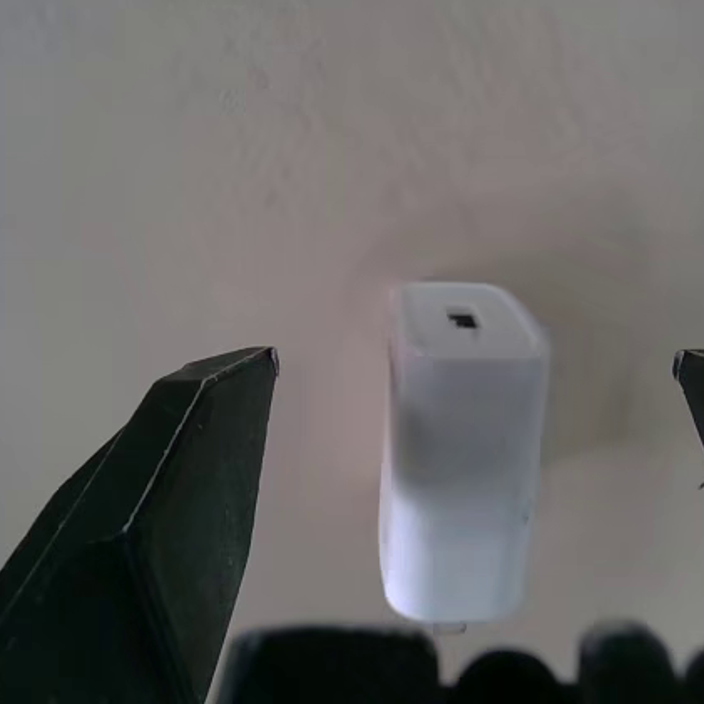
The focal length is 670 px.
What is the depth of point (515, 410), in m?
0.095
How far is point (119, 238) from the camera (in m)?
0.117
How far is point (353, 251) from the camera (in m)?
0.123
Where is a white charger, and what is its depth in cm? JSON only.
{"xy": [465, 445], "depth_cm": 9.7}
